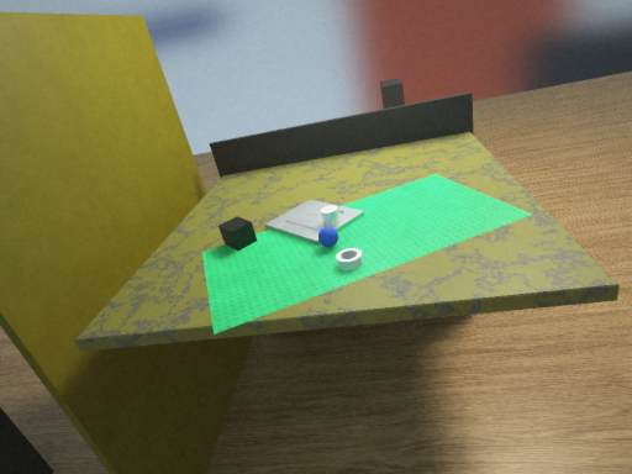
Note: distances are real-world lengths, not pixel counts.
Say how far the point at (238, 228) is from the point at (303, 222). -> 15 centimeters.
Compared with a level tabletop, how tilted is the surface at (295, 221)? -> 4°.
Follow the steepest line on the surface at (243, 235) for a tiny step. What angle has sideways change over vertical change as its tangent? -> 1°.
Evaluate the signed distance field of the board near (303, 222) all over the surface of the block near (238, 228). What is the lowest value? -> 5 centimeters.
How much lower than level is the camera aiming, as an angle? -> 27°.
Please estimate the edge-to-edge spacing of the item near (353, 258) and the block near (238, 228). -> 25 centimeters.
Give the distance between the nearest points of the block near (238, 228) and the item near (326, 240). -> 17 centimeters.
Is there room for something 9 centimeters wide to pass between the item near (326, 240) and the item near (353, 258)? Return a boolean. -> False
